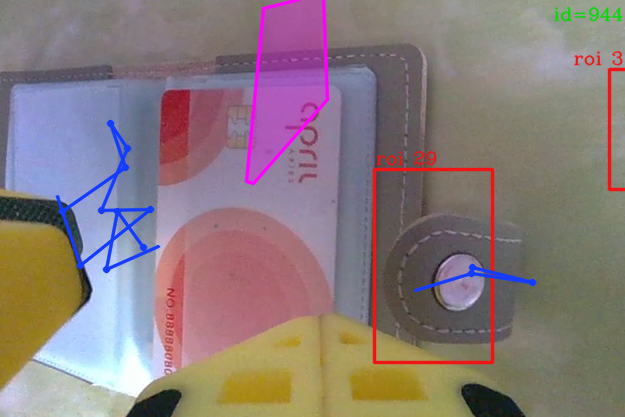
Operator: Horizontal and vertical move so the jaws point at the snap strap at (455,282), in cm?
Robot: 2.2 cm right and 2.1 cm up.
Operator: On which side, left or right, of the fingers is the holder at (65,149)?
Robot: Left.
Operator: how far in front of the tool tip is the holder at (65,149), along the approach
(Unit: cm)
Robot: 6.7 cm.
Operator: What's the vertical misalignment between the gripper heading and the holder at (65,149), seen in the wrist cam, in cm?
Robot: 1.4 cm up.
